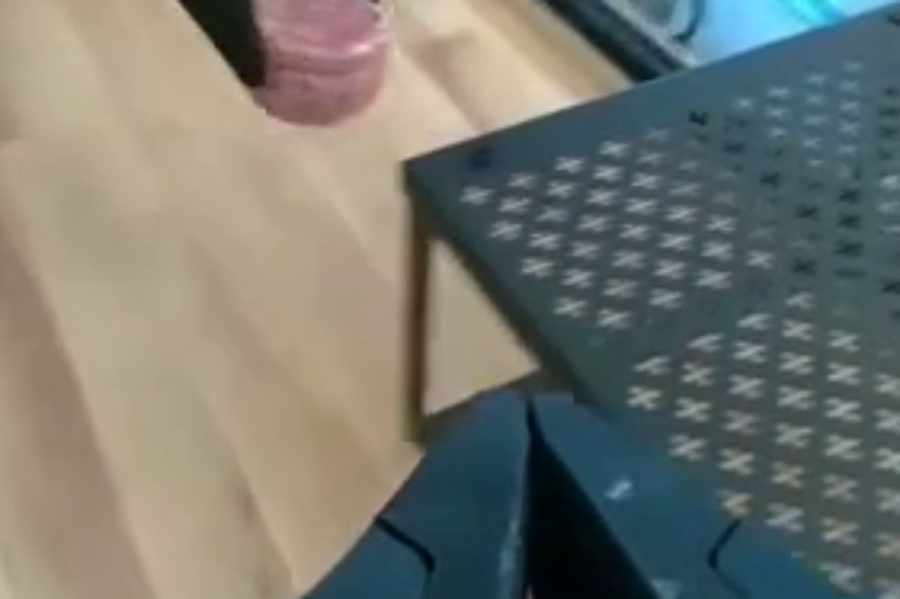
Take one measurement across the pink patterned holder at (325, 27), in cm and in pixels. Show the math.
Physical size: about 4.9 cm
Opposite edges: (268, 53), (390, 57)
Size in the image = sqrt((390 - 268)^2 + (57 - 53)^2) = 122 px
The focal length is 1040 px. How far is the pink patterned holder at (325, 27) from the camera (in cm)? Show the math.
Depth = focal length * physical size / size in the image = 1040 * 4.9 / 122 = 41.8 cm
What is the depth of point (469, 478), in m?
0.082
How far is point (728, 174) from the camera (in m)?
0.300
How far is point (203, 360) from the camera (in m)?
0.423
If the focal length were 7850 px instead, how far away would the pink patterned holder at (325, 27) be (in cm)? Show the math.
Depth = focal length * physical size / size in the image = 7850 * 4.9 / 122 = 315.3 cm
